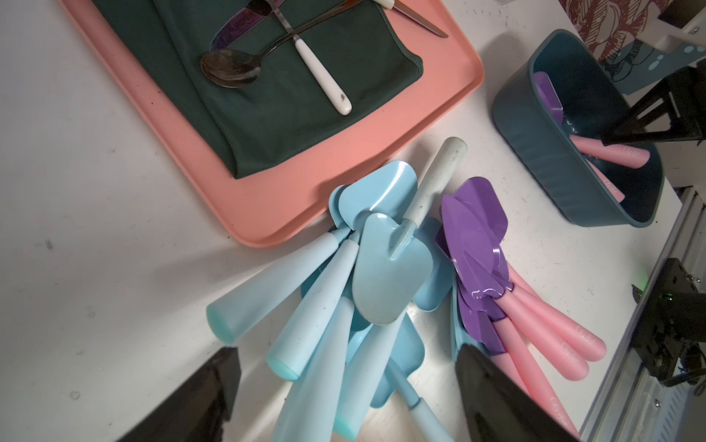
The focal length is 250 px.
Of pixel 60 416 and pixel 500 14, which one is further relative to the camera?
pixel 500 14

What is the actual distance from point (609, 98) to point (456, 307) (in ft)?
1.227

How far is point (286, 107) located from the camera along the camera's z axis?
0.237 meters

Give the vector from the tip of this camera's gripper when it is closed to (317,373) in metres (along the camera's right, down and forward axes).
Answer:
(-0.019, 0.039, 0.054)

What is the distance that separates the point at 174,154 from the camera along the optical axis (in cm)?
19.4

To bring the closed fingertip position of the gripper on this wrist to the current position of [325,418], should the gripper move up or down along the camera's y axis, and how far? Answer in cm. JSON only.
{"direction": "down", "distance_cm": 5.4}

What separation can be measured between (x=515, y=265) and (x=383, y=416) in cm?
22.1

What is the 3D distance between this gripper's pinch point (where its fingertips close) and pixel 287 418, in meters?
0.078

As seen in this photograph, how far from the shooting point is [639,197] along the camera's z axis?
334 millimetres

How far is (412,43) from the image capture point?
319mm

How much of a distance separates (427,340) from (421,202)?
12.8cm

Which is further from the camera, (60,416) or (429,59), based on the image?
(429,59)

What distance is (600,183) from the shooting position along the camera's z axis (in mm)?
278

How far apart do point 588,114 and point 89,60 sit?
600 mm

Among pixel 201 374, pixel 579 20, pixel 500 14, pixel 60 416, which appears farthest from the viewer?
pixel 579 20

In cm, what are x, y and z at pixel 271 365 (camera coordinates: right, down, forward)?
(-4.6, 8.4, 14.8)

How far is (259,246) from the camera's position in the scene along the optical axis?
19.8 centimetres

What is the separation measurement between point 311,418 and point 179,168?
0.639 feet

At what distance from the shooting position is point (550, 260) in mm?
327

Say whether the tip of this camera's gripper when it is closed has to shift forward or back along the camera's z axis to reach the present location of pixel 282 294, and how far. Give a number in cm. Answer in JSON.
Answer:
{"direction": "forward", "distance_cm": 7.0}

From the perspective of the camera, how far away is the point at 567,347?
0.232 meters

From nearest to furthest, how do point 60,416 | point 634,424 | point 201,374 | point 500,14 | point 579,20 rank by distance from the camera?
point 201,374 → point 60,416 → point 634,424 → point 500,14 → point 579,20

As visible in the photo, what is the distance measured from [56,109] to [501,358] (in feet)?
1.374

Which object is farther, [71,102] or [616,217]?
[616,217]

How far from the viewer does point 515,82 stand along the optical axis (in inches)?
11.84

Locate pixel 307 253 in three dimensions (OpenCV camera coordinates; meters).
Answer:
(-0.031, 0.027, 0.186)

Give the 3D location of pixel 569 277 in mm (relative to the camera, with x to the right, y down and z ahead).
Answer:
(296, 77, 332)
